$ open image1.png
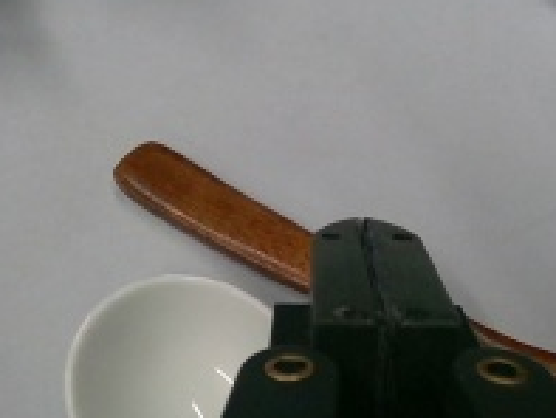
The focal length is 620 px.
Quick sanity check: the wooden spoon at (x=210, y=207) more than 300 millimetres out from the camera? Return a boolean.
False
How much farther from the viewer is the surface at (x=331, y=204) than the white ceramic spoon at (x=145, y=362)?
34 millimetres
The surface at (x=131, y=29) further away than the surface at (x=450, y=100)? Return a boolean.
True
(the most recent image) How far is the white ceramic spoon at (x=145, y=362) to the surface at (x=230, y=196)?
47 millimetres
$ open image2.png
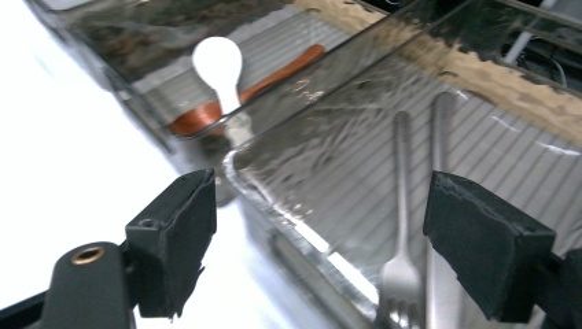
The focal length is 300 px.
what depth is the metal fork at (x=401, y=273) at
182 millimetres
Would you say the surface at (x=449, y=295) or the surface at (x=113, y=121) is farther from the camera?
The surface at (x=113, y=121)
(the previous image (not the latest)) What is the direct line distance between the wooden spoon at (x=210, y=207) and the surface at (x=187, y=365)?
42 millimetres
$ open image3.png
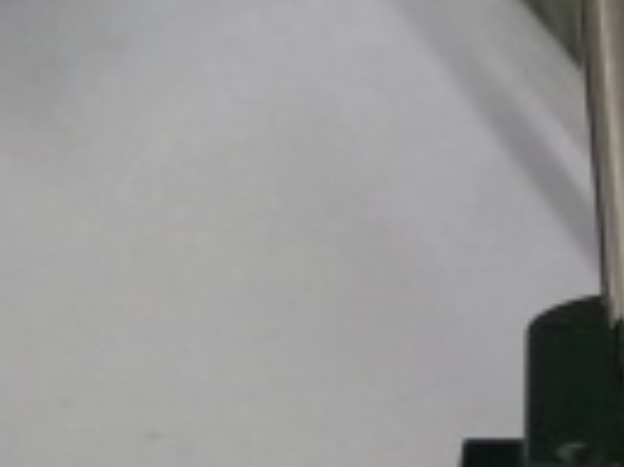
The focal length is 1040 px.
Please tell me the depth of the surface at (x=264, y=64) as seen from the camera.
283 millimetres
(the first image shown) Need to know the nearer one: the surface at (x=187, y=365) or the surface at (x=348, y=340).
The surface at (x=348, y=340)
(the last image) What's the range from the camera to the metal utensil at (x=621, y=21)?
97 millimetres
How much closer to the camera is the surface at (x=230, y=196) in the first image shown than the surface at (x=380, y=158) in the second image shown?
85 millimetres
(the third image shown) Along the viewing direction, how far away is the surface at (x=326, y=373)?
227 millimetres
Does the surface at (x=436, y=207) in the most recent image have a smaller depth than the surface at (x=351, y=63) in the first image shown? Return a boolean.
False
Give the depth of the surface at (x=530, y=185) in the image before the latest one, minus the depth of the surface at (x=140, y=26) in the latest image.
-80 millimetres
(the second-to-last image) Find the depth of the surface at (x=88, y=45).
196 millimetres
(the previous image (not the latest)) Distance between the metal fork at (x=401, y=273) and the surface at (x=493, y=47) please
215 millimetres
